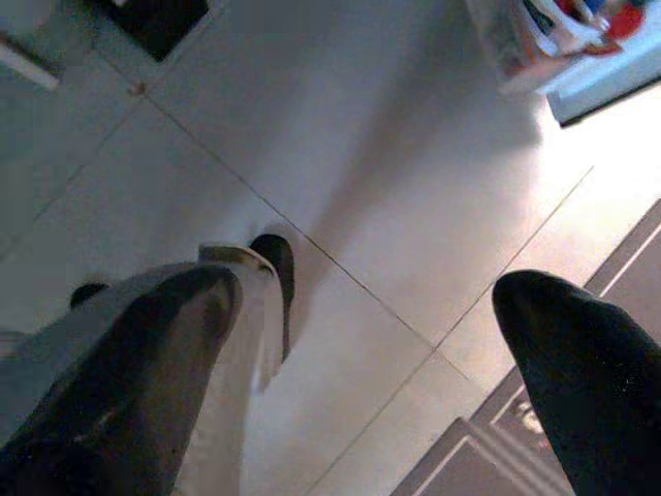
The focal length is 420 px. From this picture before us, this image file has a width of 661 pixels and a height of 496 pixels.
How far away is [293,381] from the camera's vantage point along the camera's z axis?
63.2 centimetres

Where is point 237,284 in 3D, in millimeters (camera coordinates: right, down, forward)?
(-24, 11, 107)

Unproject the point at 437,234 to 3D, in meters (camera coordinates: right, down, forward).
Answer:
(0.156, -0.014, 0.614)

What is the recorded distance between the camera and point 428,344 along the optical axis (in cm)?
62.5

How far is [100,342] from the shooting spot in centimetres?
6.3

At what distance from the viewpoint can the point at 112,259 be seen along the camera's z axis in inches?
24.26

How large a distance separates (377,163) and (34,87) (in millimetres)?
516

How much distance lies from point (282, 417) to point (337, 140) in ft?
1.394

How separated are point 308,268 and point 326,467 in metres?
0.309

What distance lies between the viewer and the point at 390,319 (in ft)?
2.045

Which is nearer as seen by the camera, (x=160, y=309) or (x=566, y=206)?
(x=160, y=309)

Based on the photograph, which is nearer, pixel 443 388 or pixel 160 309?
pixel 160 309

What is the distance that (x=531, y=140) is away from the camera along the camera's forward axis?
0.606 meters

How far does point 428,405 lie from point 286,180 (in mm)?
399

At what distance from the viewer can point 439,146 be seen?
60.6 centimetres

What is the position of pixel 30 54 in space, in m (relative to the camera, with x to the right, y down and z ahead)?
(-0.417, -0.263, 0.581)

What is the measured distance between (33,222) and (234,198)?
301 mm

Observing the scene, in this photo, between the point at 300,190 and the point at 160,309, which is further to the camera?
the point at 300,190

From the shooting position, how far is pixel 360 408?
0.633m

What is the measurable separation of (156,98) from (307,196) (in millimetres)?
265

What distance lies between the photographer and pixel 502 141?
606mm
